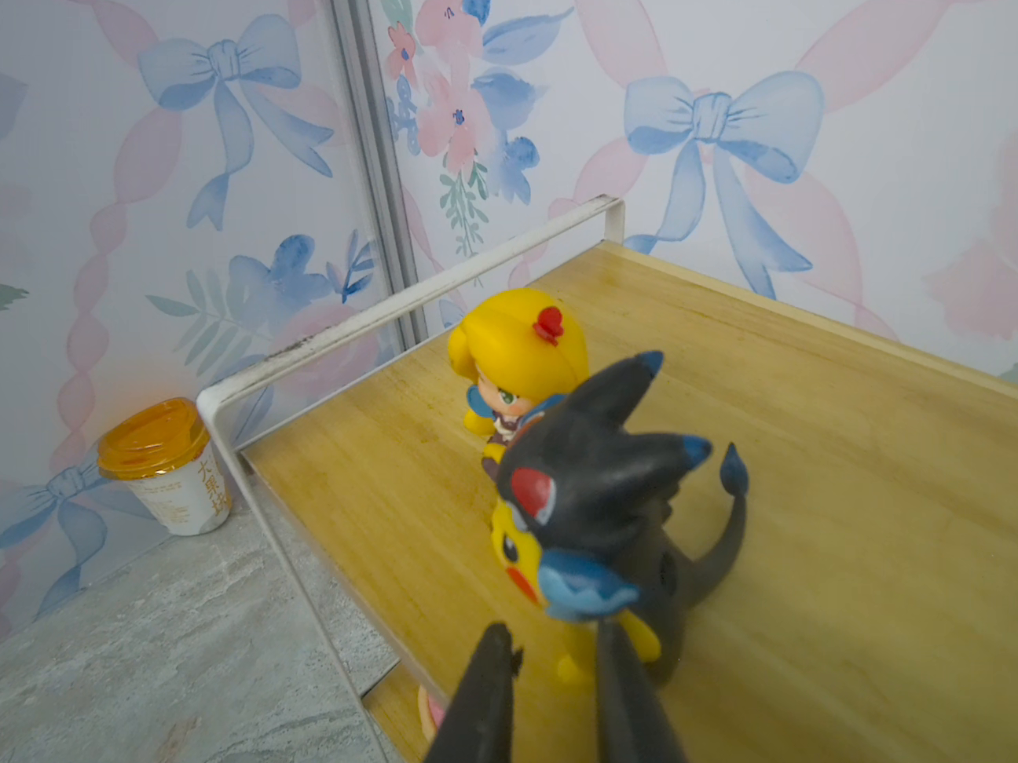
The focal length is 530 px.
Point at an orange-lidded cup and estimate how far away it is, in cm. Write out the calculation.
Position in the image: (156, 447)
Opposite edges: (136, 415), (195, 533)
Size in pixels = sqrt((195 - 136)^2 + (533 - 415)^2) = 132 px
Actual size: about 12.4 cm
Depth = focal length * actual size / size in pixels = 530 * 12.4 / 132 = 49.8 cm
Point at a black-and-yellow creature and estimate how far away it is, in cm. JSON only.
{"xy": [586, 483], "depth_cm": 9.1}
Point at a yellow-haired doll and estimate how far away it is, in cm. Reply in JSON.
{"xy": [518, 348], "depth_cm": 12.7}
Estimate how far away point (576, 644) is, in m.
0.117
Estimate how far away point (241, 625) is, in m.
0.472
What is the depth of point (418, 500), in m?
0.157
